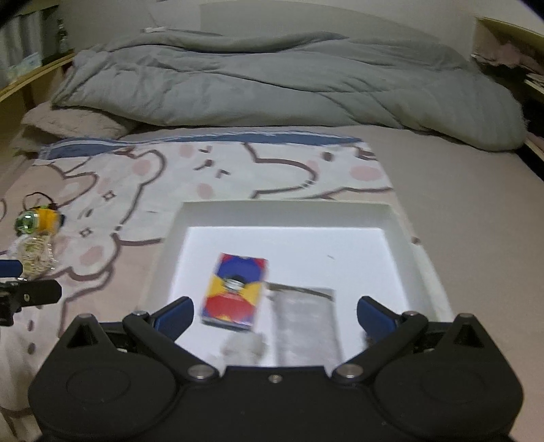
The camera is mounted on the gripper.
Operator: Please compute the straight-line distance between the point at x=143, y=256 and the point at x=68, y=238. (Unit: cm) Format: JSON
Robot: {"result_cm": 19.8}
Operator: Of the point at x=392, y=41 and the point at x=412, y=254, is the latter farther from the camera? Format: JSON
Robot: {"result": false}
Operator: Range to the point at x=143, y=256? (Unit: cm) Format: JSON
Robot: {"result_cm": 33.6}
